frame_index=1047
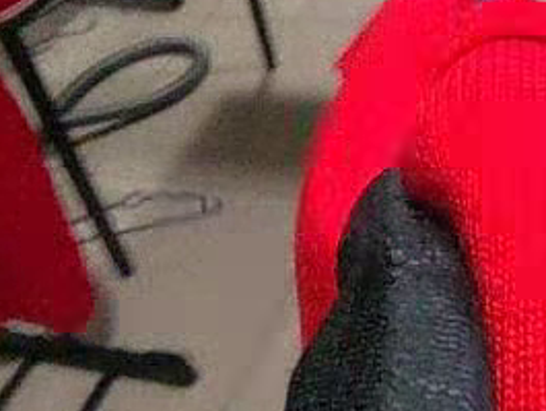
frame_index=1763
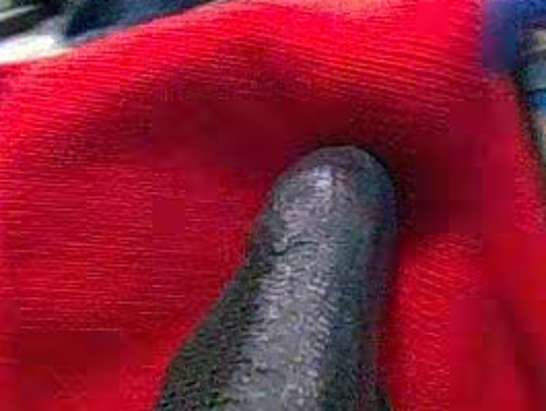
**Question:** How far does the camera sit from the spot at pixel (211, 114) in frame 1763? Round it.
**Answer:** Depth: 0.10 m.

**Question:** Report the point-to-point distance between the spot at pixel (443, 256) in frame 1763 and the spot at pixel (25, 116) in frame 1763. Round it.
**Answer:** That's roughly 0.05 m.

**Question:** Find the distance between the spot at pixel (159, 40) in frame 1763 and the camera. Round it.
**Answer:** Its depth is about 0.10 m.

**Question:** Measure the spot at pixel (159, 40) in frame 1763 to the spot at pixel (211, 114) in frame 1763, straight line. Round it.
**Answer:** The distance is about 0.01 m.

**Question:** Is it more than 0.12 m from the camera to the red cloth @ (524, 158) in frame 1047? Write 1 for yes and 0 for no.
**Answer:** 0

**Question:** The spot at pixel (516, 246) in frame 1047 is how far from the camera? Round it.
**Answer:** Somewhere near 0.06 m.

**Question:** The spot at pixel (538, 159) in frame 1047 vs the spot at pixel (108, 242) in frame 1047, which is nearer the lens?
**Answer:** The spot at pixel (538, 159) in frame 1047 is closer.

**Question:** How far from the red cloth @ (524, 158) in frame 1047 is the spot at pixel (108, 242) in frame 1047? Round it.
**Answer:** It's about 1.27 m.

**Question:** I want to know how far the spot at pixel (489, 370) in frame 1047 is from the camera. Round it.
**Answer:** It's roughly 0.06 m from the lens.

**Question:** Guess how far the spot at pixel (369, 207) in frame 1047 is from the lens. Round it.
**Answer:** Looks like 0.07 m.

